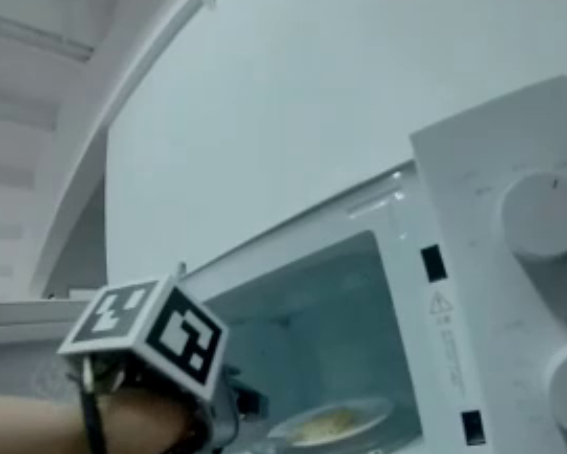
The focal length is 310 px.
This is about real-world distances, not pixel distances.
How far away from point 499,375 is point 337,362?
389 millimetres

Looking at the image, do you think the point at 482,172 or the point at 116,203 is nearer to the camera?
the point at 482,172

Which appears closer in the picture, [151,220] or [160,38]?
[151,220]

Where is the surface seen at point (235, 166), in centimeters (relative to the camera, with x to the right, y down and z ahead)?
(-13.4, -17.0, 90.1)

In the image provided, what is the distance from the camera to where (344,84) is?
69.9cm

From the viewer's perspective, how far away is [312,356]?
49.9cm

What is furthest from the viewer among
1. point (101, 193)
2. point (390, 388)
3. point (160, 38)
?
point (101, 193)

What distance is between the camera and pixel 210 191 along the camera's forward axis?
3.150ft

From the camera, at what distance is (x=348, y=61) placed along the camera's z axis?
0.704 metres

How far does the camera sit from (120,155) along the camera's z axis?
158.9cm

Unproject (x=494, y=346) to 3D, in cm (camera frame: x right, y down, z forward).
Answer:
(9.8, 5.1, 11.9)

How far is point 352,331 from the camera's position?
1.528ft

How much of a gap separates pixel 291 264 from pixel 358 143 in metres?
0.470

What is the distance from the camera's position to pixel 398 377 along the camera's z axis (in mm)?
396

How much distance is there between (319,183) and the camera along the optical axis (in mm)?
689

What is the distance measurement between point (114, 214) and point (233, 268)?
148.8 centimetres

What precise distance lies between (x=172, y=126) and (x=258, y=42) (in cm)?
46.4
